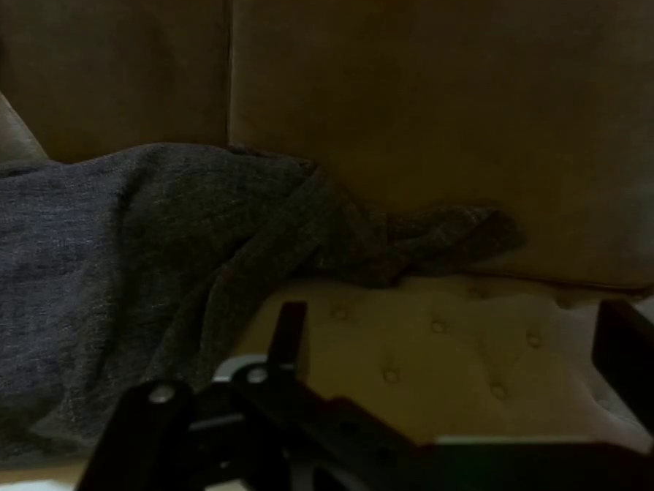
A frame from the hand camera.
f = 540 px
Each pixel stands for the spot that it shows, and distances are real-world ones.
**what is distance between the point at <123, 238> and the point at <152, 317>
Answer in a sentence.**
It comes to 12.8 cm.

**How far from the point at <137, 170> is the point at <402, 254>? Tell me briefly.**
~44.0 cm

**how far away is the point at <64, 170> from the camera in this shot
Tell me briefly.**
Roughly 88.4 cm from the viewpoint.

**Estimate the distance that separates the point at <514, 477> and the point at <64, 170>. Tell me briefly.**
92.9 cm

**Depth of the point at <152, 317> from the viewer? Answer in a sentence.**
It's roughly 79.0 cm from the lens.

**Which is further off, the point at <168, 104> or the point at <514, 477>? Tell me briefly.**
Farther: the point at <168, 104>

